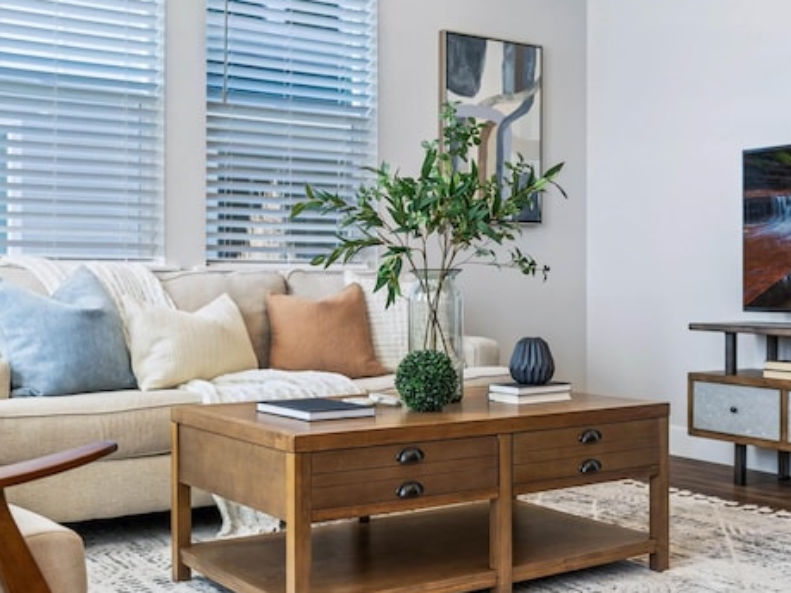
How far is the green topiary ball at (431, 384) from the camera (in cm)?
278.5
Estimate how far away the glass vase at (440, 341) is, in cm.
292.2
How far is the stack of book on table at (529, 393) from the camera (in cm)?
302.7
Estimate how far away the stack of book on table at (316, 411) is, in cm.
264.6
